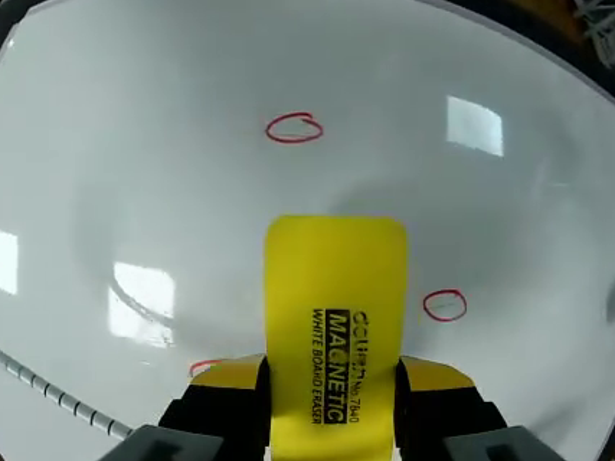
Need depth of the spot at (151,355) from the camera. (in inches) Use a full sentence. From the viewpoint of this photo, the spot at (151,355) is 6.7 inches away.
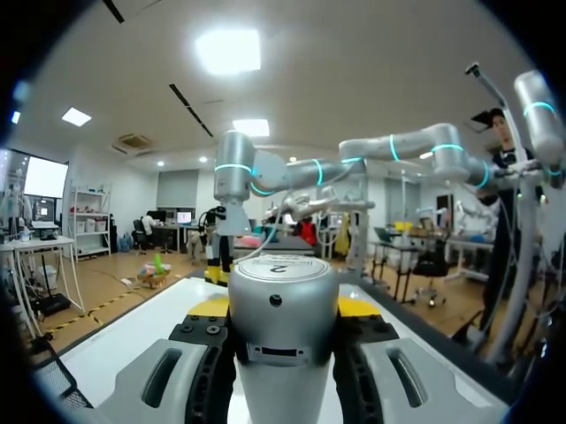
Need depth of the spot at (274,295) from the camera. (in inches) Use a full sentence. From the viewpoint of this photo, the spot at (274,295) is 2.7 inches away.
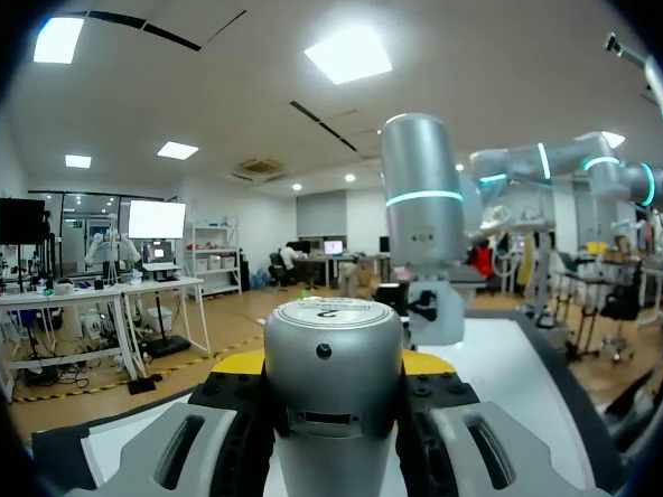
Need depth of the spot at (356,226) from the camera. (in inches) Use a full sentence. From the viewpoint of this photo, the spot at (356,226) is 210.9 inches away.
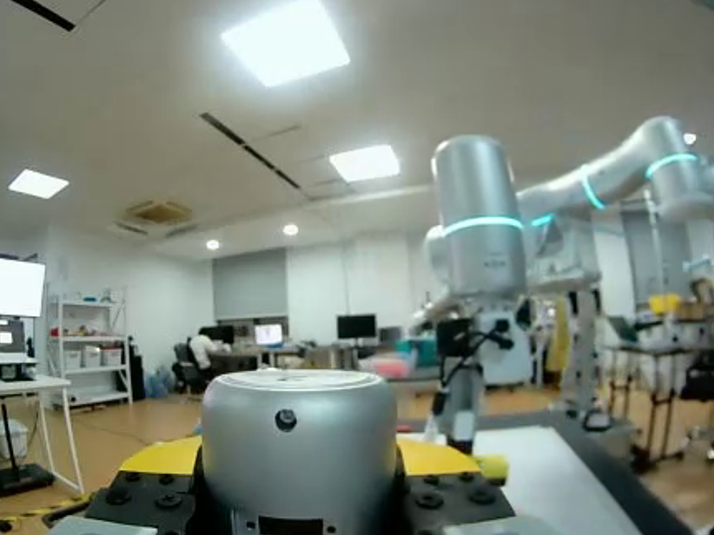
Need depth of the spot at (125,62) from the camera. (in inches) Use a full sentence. From the viewpoint of this photo, the spot at (125,62) is 61.8 inches away.
